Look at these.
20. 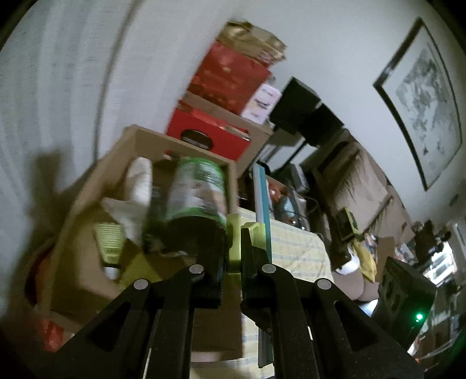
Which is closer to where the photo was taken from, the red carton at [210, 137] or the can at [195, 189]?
the can
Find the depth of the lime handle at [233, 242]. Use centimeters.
10.6 cm
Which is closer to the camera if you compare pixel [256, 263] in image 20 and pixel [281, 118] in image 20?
pixel [256, 263] in image 20
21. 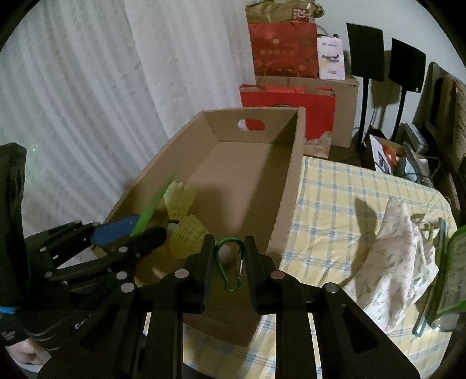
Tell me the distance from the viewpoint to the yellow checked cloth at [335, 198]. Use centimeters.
26.2 cm
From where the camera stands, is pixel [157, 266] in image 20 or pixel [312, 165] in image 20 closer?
pixel [157, 266] in image 20
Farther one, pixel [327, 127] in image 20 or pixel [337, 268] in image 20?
pixel [327, 127] in image 20
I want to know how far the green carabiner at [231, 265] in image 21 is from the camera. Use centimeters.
22.7 cm
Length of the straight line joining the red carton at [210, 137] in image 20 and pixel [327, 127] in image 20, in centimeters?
64.6 cm
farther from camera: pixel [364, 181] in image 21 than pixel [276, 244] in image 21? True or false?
true
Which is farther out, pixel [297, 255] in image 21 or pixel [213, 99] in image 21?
pixel [213, 99] in image 21
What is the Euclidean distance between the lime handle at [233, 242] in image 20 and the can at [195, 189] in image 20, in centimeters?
17.1 cm
